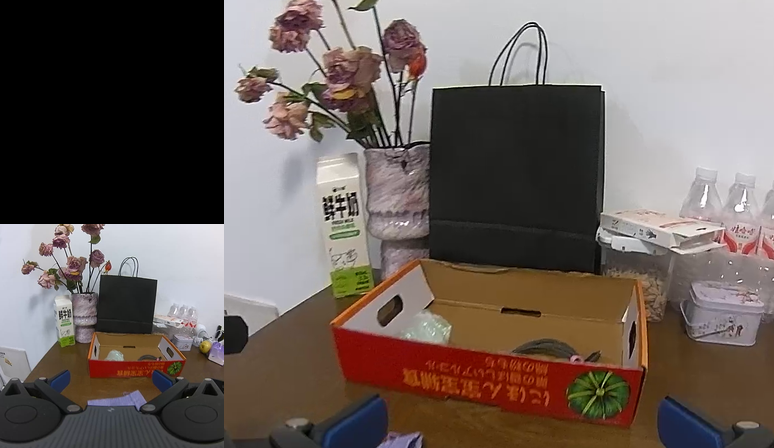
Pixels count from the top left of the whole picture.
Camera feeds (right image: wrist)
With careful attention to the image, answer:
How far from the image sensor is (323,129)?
2.615 feet

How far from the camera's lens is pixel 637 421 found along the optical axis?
353 mm

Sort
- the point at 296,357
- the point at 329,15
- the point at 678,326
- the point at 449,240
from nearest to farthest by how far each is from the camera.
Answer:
the point at 296,357 → the point at 678,326 → the point at 449,240 → the point at 329,15

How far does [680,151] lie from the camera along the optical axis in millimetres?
585

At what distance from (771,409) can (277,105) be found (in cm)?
75.0

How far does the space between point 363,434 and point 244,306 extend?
1.170 m

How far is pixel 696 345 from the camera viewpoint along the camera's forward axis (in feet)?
1.600

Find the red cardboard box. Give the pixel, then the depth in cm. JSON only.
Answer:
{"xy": [500, 389], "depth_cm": 37.0}

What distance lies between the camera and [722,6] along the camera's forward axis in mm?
506

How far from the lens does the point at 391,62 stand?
519 millimetres

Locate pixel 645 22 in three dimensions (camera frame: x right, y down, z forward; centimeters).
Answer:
(21.3, -31.5, 55.6)

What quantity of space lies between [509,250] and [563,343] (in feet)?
0.563

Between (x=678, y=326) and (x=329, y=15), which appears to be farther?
(x=329, y=15)

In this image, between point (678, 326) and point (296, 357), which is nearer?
point (296, 357)

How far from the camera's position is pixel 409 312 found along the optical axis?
558mm

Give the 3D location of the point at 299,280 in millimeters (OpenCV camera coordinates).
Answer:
(-485, 118, 921)

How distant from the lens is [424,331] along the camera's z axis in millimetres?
435

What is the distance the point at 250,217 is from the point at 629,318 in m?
0.929
